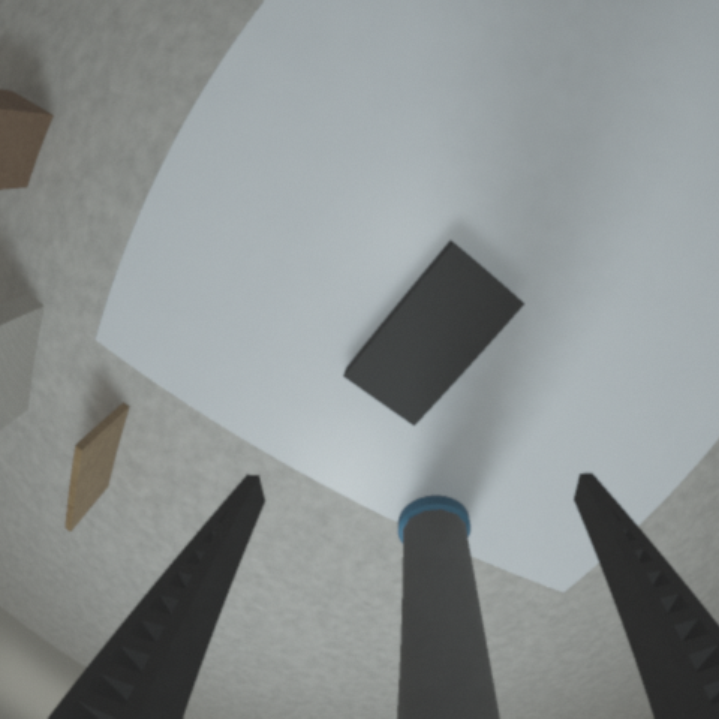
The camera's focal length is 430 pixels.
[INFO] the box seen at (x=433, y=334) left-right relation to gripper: right
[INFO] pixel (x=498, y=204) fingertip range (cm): 32.3
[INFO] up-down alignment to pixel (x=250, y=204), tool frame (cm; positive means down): -8.4
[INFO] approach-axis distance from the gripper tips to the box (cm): 27.7
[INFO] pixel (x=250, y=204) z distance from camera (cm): 37.1
